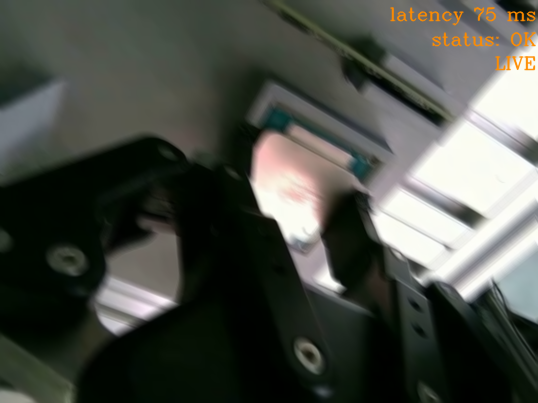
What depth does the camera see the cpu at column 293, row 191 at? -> 14.4 centimetres
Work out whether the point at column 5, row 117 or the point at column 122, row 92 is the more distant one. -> The point at column 122, row 92
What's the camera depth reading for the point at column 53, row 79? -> 13.8 centimetres
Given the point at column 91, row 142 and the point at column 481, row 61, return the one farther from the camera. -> The point at column 91, row 142
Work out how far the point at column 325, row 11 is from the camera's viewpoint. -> 12.5 centimetres
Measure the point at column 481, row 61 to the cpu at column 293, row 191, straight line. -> 8.4 centimetres
